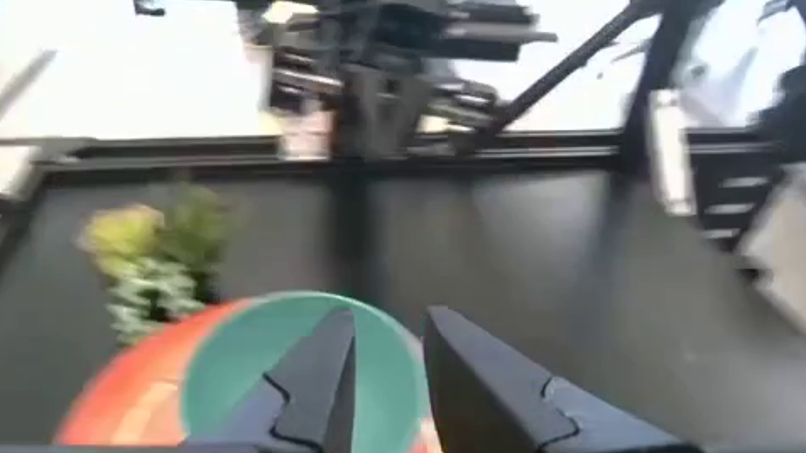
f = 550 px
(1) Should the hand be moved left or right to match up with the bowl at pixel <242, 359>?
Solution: Left.
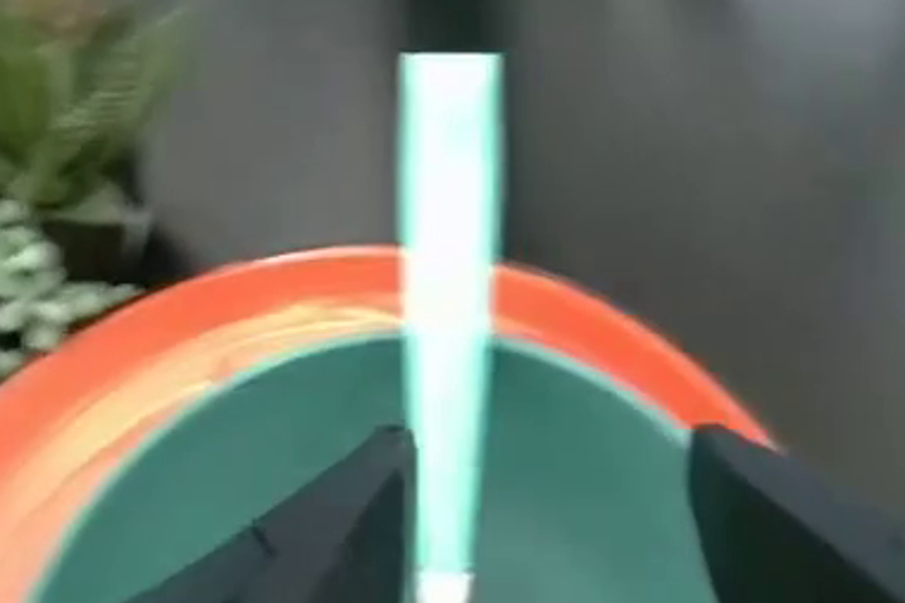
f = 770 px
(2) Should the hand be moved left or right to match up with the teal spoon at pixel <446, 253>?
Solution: Left.
